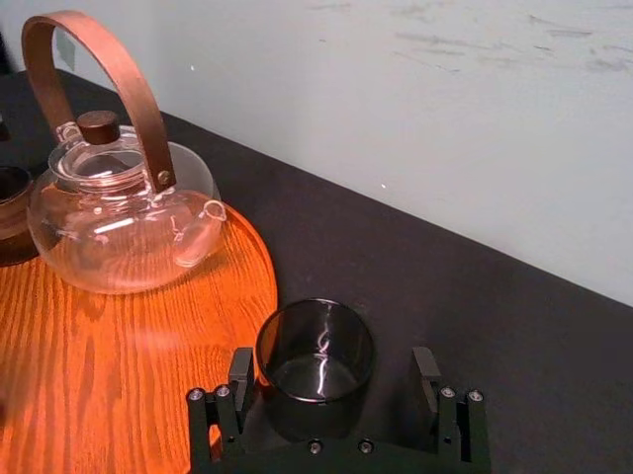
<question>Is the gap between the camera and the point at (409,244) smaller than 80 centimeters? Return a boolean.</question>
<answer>True</answer>
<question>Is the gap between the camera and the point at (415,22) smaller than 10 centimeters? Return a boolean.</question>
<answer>False</answer>
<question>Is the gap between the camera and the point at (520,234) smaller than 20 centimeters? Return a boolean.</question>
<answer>False</answer>
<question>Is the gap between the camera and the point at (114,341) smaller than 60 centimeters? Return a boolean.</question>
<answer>True</answer>
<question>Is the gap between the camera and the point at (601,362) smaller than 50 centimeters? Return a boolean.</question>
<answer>True</answer>
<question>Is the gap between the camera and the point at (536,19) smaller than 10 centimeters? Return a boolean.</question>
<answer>False</answer>
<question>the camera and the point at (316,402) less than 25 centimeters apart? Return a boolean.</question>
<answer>True</answer>
